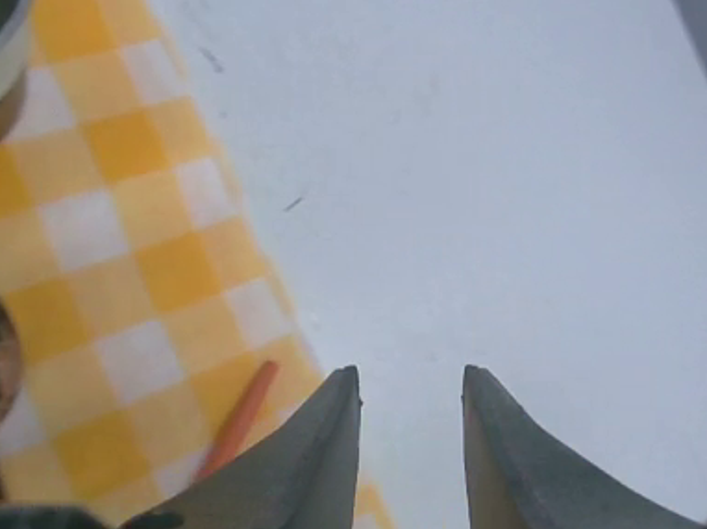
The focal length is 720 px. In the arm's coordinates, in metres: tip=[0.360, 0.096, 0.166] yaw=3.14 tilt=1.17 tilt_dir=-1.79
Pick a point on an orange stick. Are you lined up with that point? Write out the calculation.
Orange stick: pixel (234, 431)
Going straight down, the gripper lands at: (247, 426)
Offset right in the image ≈ -0.006 m
Offset up in the image ≈ -0.003 m
Image right, in the arm's axes = (cos(yaw), sin(yaw)) = (cos(3.14), sin(3.14)) = (-1.000, 0.002)
Image up, in the arm's axes = (-sin(yaw), cos(yaw)) = (-0.002, -1.000)
Move = offset right × image right + offset up × image up = -0.006 × (-1.000, 0.002) + (-0.003) × (-0.002, -1.000) = (0.006, 0.003) m
Target = tip + move = (0.360, 0.096) + (0.006, 0.003) = (0.366, 0.099) m
Distance to move = √(0.006² + 0.003²) = 0.007 m
Lined up (within 0.02 m)? 0.007 < 0.02, so yes
